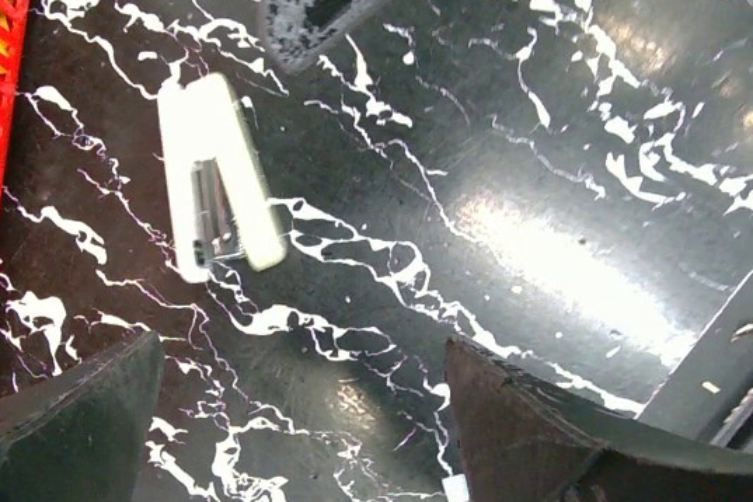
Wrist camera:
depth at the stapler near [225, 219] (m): 0.282
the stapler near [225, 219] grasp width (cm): 5.0
